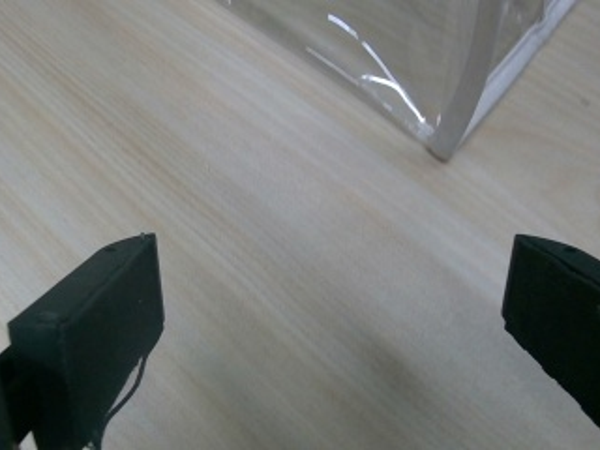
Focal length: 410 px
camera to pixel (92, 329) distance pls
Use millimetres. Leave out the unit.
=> 65
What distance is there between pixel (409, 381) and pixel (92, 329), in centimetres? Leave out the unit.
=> 9.5
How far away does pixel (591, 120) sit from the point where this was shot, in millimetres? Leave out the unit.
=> 177
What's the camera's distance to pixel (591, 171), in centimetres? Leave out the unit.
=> 16.5
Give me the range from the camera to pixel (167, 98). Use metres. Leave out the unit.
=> 0.166
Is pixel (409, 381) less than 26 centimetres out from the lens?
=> Yes.
